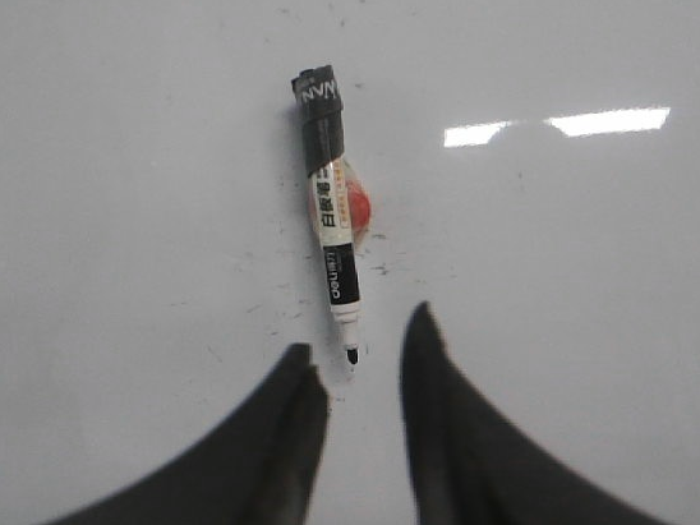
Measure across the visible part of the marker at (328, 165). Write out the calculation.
Physical size ≈ 12.2 cm
Opposite edges: (312, 69), (357, 328)
Size in the image = sqrt((357 - 312)^2 + (328 - 69)^2) = 263 px
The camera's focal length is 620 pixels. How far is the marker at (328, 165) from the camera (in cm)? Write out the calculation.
Depth = focal length * physical size / size in the image = 620 * 12.2 / 263 = 28.8 cm
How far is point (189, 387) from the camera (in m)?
0.329
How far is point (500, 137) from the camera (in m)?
0.308
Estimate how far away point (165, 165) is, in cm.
31.8
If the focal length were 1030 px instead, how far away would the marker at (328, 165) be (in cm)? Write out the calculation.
Depth = focal length * physical size / size in the image = 1030 * 12.2 / 263 = 47.8 cm
